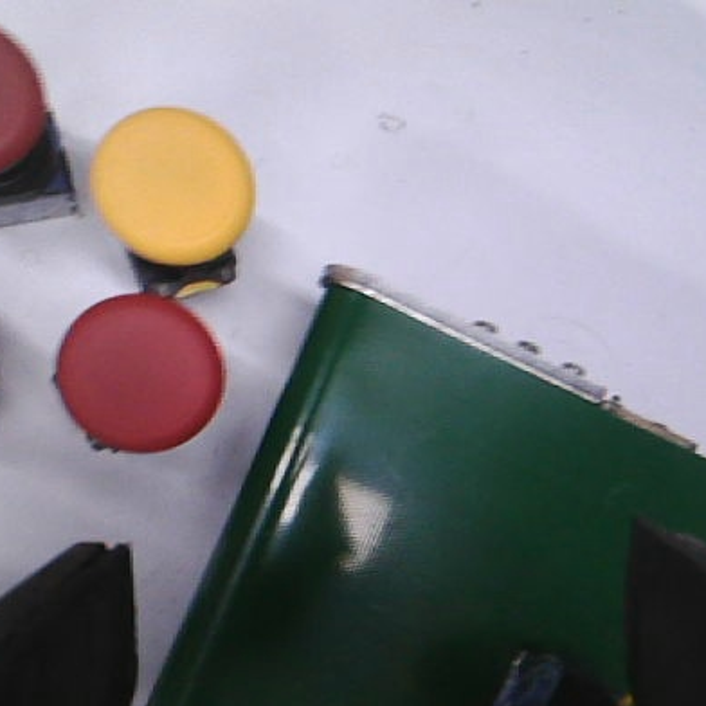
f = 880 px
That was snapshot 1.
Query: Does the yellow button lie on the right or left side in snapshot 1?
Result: Left
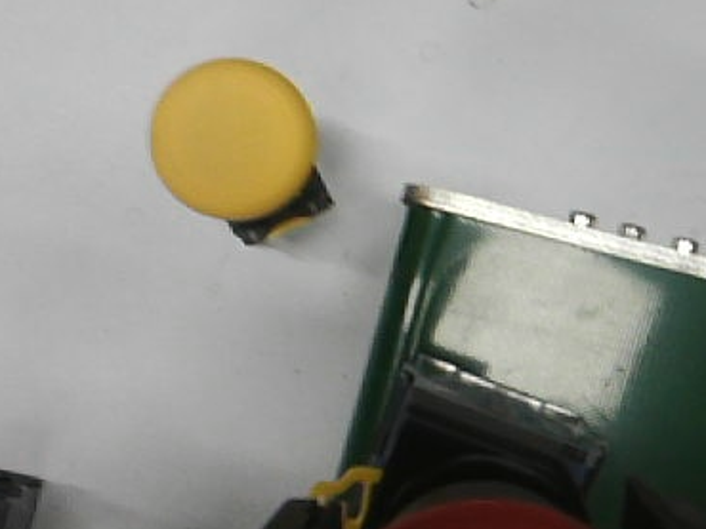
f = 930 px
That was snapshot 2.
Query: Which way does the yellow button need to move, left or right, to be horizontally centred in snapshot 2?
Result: Right
